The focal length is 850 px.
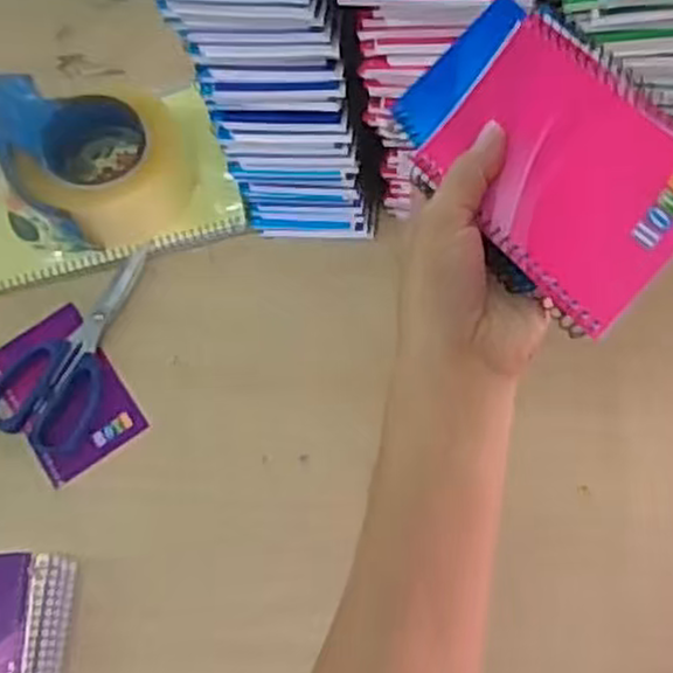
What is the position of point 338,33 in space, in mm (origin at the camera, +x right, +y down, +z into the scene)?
(3, -180, 515)

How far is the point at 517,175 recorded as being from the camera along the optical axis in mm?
362

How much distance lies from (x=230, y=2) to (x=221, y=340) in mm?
277

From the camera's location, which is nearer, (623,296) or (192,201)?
(623,296)

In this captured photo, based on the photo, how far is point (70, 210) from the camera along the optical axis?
2.288 ft

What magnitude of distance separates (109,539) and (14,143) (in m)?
0.32

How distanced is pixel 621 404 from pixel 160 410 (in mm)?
352

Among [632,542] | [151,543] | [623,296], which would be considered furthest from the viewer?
[151,543]

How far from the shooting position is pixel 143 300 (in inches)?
28.19

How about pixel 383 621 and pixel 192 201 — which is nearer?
pixel 383 621

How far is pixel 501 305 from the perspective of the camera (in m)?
0.35

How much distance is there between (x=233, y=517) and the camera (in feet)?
2.08

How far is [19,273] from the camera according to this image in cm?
74.2

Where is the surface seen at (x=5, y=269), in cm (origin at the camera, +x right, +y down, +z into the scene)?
(-26.6, -5.4, 74.2)

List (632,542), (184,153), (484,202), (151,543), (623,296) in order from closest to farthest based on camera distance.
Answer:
(623,296) < (484,202) < (632,542) < (151,543) < (184,153)

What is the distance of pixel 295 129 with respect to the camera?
58.9 centimetres

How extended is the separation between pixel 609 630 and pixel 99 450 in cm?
39.8

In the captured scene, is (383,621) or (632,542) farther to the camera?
(632,542)

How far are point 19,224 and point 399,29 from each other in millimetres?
427

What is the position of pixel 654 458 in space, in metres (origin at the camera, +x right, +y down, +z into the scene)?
(0.230, 0.089, 0.585)

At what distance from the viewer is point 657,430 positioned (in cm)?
59.1

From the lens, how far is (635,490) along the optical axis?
58.0 cm

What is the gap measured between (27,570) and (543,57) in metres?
0.45
